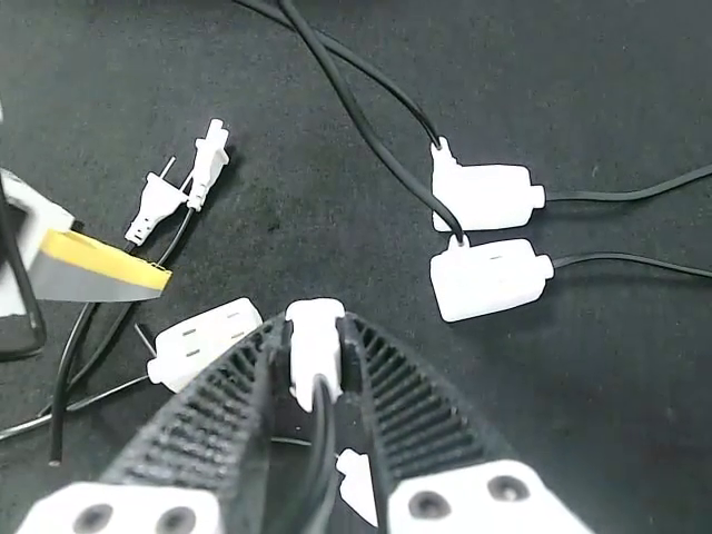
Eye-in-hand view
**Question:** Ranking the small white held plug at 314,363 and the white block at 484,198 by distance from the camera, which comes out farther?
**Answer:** white block

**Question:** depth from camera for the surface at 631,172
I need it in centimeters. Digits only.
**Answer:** 27

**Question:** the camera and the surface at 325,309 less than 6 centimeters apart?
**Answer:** No

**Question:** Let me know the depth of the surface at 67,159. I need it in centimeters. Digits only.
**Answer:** 31

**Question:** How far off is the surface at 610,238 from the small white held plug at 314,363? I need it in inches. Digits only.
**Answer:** 8

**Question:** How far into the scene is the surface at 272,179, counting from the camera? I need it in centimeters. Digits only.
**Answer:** 29

